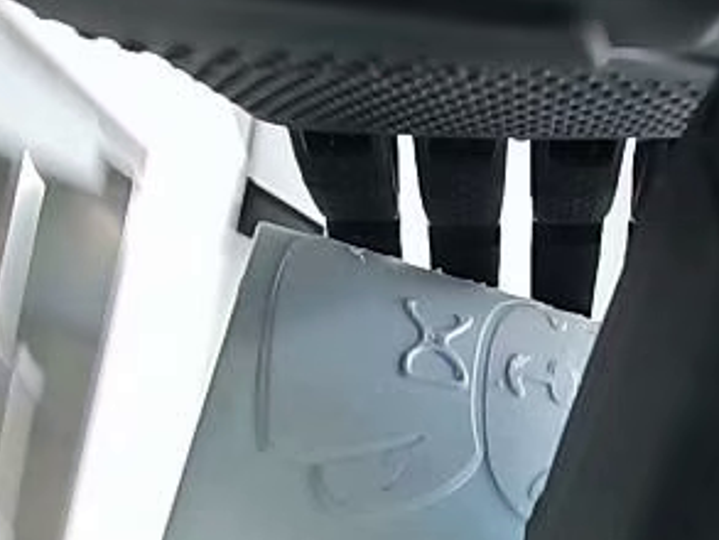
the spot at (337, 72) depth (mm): 77
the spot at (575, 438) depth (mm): 56
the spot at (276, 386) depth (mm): 108
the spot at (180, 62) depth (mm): 74
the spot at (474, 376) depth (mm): 109
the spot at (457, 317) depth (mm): 113
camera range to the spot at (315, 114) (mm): 93
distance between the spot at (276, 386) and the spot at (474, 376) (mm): 29
